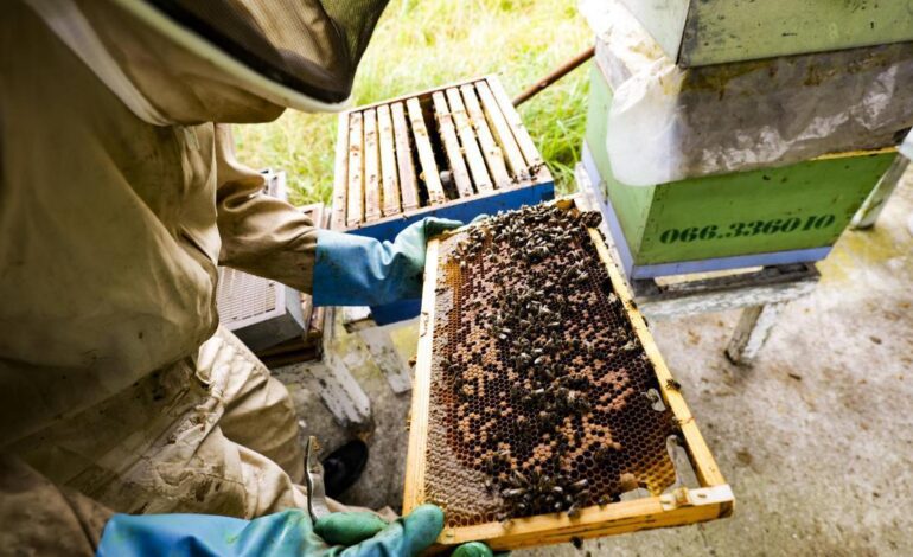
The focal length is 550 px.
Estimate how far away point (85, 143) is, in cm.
51.1
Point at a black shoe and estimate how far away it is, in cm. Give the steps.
Position in the image: (344, 467)
Endpoints: (327, 495), (361, 441)
Span in the image = √((361 - 327)² + (495 - 441)²) = 64 px
Physical span ≈ 14.2 cm
Distance = focal length × physical span / span in the image = 550 × 14.2 / 64 = 122.0 cm
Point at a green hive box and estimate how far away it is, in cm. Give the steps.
Position in the image: (727, 207)
Endpoints: (604, 200), (855, 210)
Span in the image = √((855 - 604)² + (210 - 200)²) = 251 px
Physical span ≈ 42.5 cm
Distance = focal length × physical span / span in the image = 550 × 42.5 / 251 = 93.1 cm
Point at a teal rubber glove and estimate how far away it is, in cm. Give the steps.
Position in the image: (372, 266)
Endpoints: (314, 283), (461, 225)
Span in the image = √((461 - 314)² + (283 - 225)²) = 158 px
Physical span ≈ 27.3 cm
Distance = focal length × physical span / span in the image = 550 × 27.3 / 158 = 95.0 cm
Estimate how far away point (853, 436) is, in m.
1.110
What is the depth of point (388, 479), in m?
1.228
